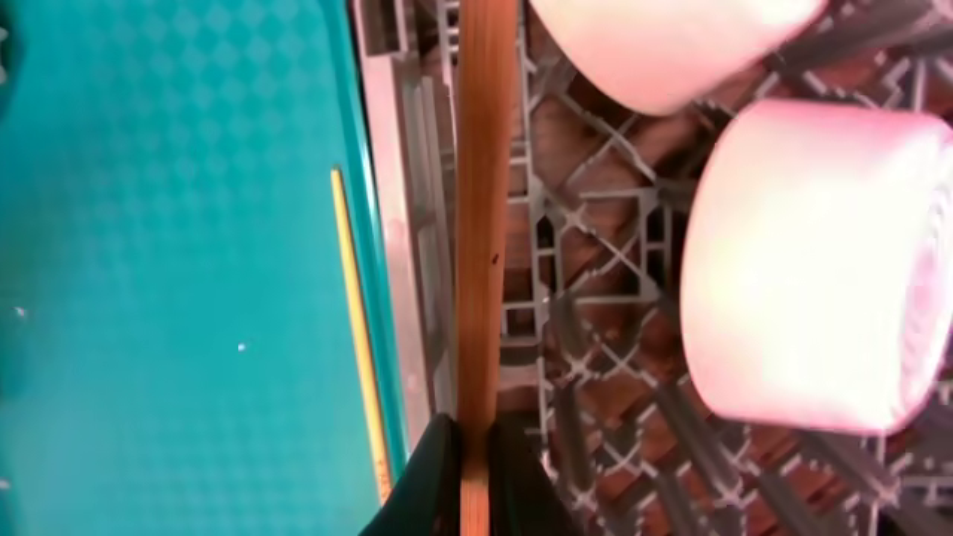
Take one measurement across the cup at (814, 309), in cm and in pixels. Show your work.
Actual span ≈ 10.1 cm
Edges: (803, 426), (836, 105)
Span in the image = √((836 - 803)² + (426 - 105)²) = 323 px
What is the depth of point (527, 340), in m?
0.254
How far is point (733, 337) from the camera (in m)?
0.144
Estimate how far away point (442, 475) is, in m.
0.067
